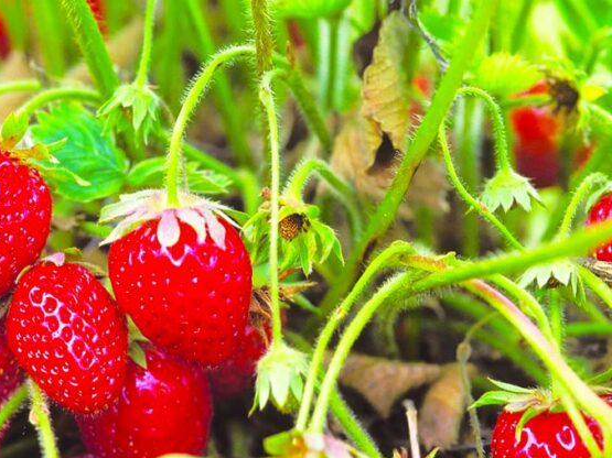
What length does the strawberry stem at 275,202 have? Tell me briefly.
The real-world length of the strawberry stem at 275,202 comes to approximately 2.2 inches.

Give me the longest visible dimension of the strawberry calyx at 167,217. Tell me briefly.
In real life, the strawberry calyx at 167,217 is about 1.1 inches long.

